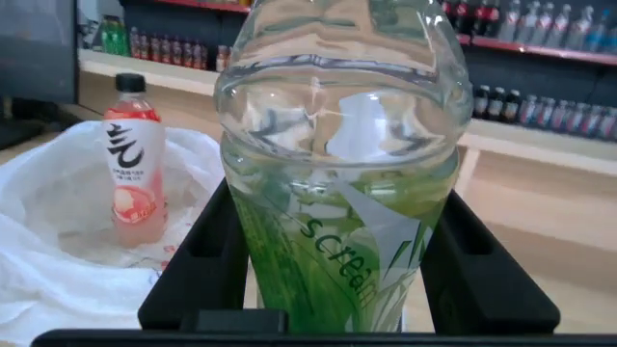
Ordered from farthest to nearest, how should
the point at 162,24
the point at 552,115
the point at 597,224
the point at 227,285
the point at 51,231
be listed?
the point at 162,24 > the point at 552,115 > the point at 597,224 > the point at 51,231 > the point at 227,285

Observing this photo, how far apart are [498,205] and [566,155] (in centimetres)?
16.1

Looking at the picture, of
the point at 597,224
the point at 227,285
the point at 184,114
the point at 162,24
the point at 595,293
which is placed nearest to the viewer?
the point at 227,285

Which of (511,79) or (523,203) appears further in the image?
(511,79)

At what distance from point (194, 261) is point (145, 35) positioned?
2231 millimetres

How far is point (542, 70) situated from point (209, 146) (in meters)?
2.014

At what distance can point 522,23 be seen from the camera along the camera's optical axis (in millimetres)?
1717

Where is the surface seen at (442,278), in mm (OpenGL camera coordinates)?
(37, -29, -86)

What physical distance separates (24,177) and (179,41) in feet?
6.071

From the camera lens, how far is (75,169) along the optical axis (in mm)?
408

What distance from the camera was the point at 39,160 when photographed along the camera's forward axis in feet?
1.156

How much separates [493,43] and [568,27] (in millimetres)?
370

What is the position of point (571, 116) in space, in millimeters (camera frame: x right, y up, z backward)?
(1367, 295, -1628)

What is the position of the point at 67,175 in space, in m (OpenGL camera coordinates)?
(-0.303, -0.004, -0.400)

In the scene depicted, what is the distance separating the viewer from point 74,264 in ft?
1.041

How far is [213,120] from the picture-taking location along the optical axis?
0.681 metres

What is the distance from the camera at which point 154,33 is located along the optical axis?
2.163m

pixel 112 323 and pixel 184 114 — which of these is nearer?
pixel 112 323

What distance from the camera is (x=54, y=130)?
71.7 cm

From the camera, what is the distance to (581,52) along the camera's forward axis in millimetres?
1687

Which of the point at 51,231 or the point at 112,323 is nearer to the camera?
the point at 112,323

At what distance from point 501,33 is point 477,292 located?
2142 mm

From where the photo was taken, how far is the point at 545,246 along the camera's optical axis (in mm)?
545
